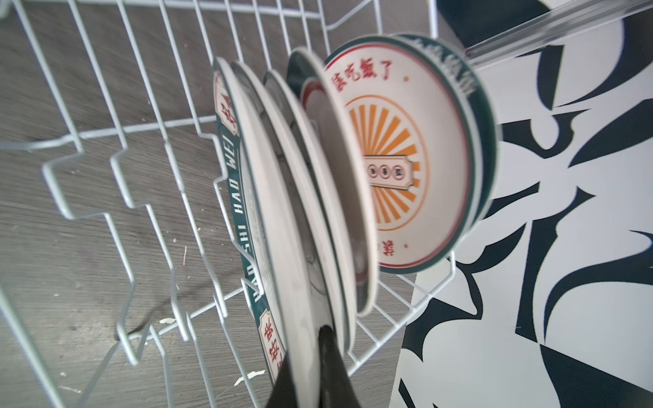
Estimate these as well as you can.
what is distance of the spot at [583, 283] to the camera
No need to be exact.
31 cm
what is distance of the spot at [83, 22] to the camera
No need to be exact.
16 cm
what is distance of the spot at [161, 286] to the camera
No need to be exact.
20 cm
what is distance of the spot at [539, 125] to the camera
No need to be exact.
38 cm
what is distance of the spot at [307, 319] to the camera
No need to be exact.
7 cm
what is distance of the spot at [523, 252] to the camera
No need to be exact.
36 cm
